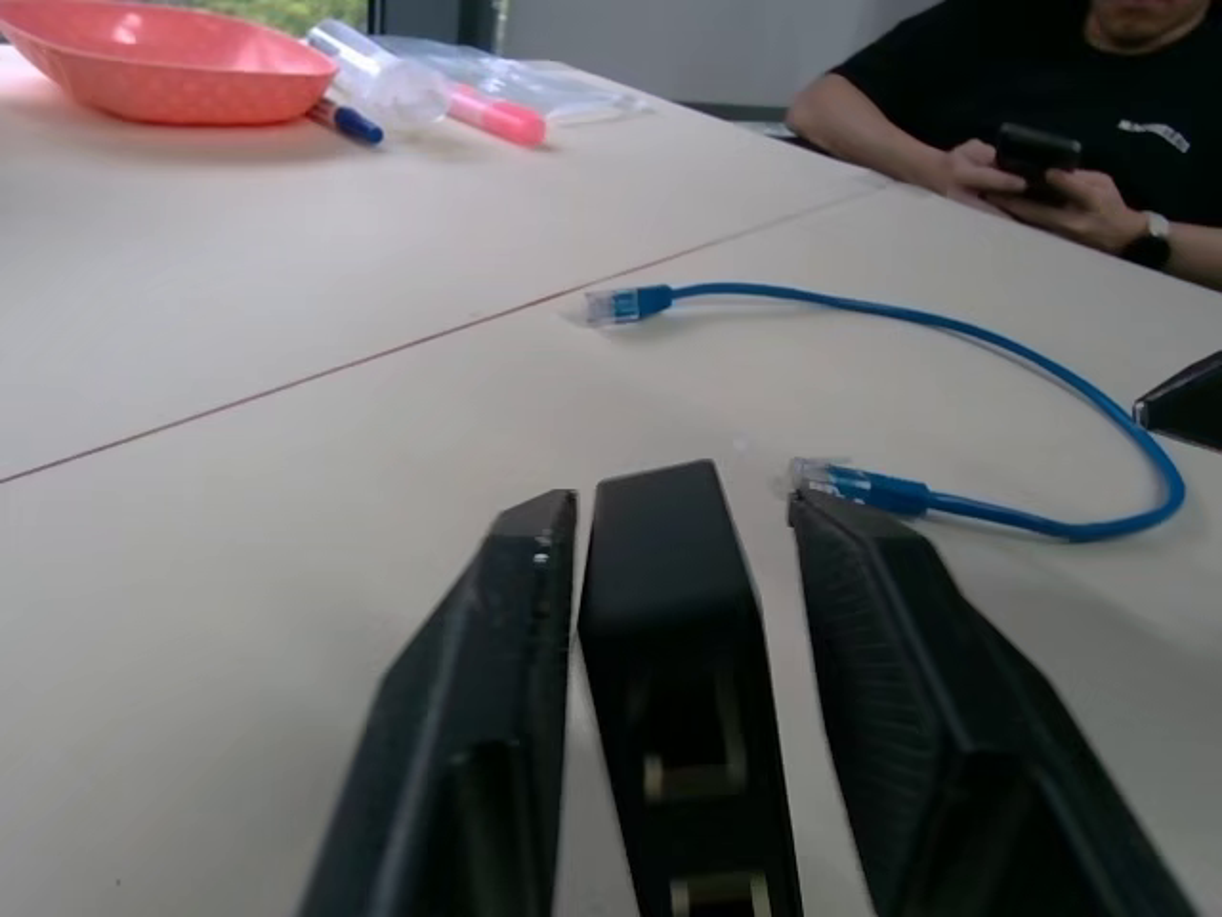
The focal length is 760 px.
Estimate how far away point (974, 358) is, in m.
0.341
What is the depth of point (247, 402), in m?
0.207
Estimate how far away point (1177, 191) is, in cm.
81.2
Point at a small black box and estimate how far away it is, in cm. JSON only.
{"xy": [657, 572], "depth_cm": 7.8}
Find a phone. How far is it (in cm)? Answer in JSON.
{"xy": [1032, 144], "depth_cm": 81.3}
